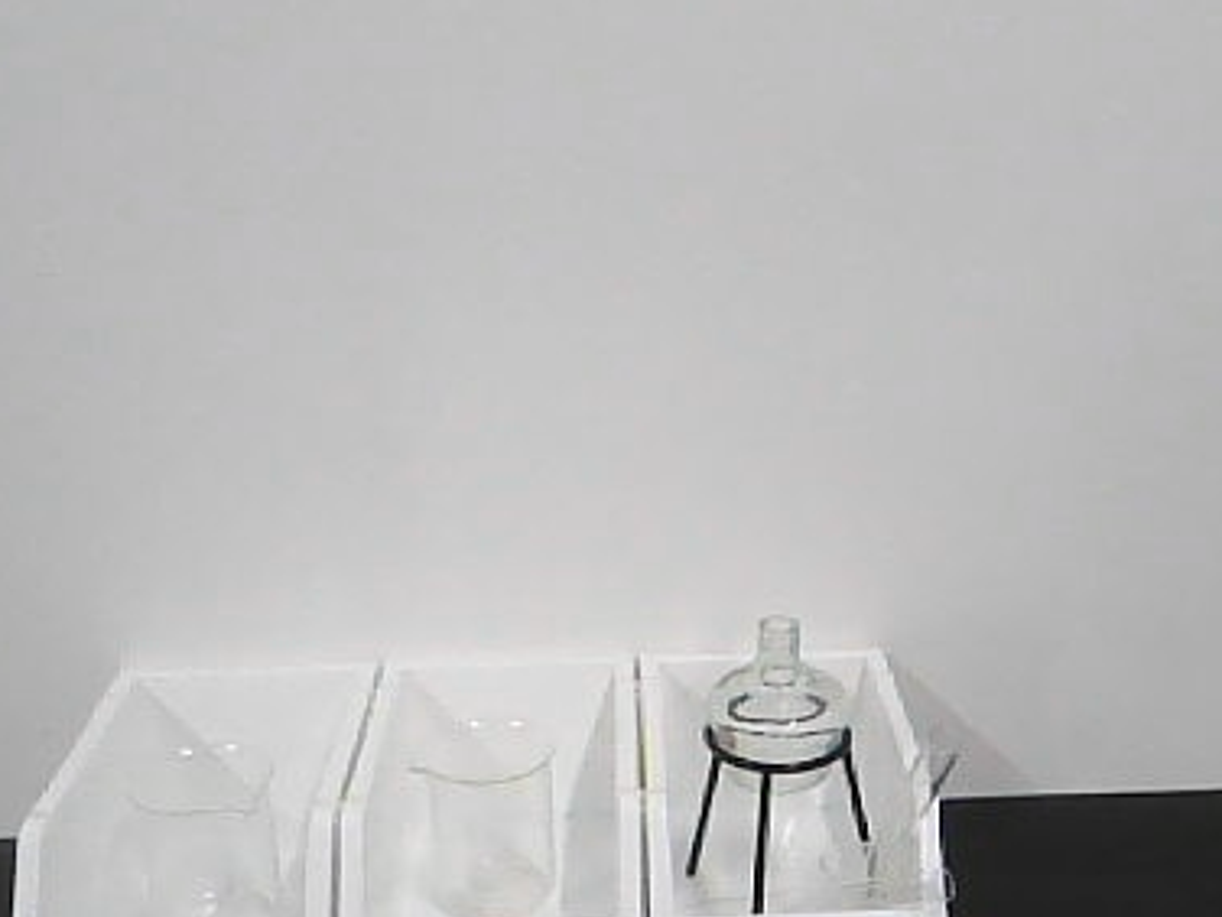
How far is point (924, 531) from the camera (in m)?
0.985
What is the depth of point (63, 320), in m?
0.901
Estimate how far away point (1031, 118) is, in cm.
89.3
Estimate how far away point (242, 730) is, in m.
0.985
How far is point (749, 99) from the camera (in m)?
0.875
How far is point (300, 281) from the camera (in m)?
0.896
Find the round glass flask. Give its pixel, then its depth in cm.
(762, 710), 88.8 cm
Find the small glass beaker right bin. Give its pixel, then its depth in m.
(908, 824), 0.838 m
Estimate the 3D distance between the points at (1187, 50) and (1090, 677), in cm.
37.6
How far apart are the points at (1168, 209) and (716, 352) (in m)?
0.273
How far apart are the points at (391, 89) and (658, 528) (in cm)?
28.6
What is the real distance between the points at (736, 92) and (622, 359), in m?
0.159
